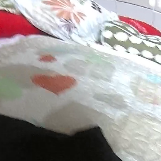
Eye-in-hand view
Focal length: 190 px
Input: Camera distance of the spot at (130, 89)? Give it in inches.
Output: The spot at (130, 89) sits about 16.4 inches away.
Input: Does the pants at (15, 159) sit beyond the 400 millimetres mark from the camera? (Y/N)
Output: N.
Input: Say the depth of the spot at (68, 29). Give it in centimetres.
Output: Looks like 69.4 centimetres.
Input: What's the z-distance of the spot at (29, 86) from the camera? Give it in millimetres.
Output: The spot at (29, 86) sits about 364 millimetres away.
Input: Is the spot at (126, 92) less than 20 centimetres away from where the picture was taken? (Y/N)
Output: N.
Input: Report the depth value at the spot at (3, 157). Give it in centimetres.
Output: I'd say 17.1 centimetres.
